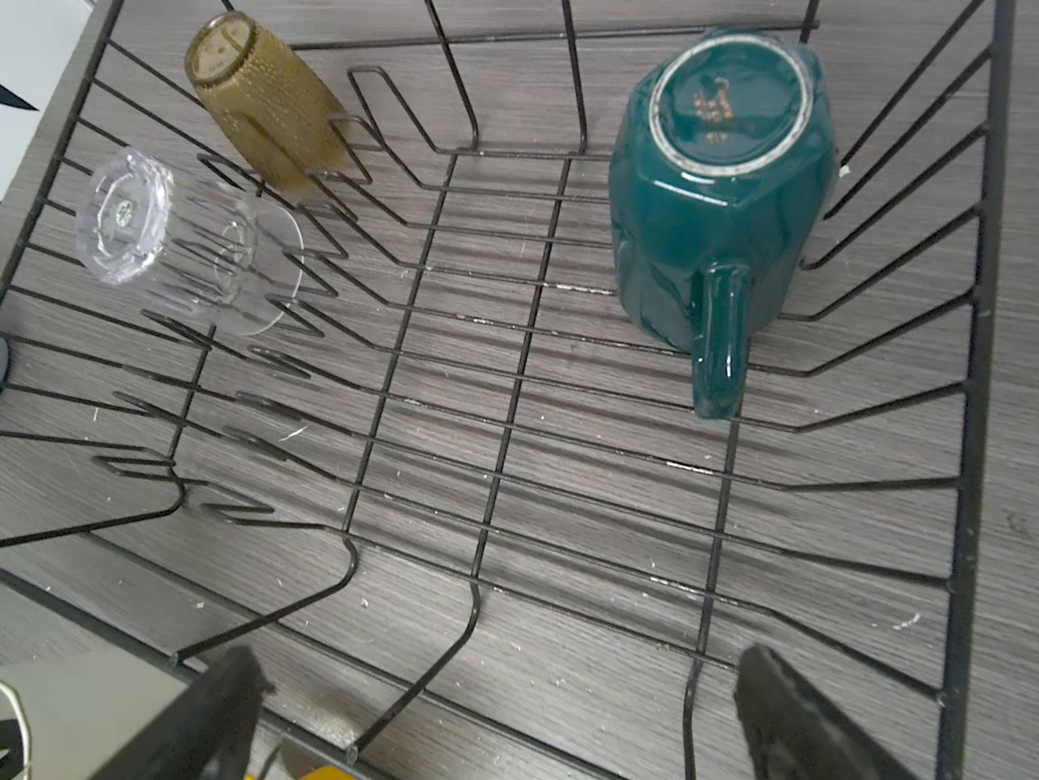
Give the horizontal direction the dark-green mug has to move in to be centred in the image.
Left.
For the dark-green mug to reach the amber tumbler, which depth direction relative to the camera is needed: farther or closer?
Farther.
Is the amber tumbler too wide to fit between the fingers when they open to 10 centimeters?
No.
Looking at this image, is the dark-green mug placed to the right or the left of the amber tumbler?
Right.
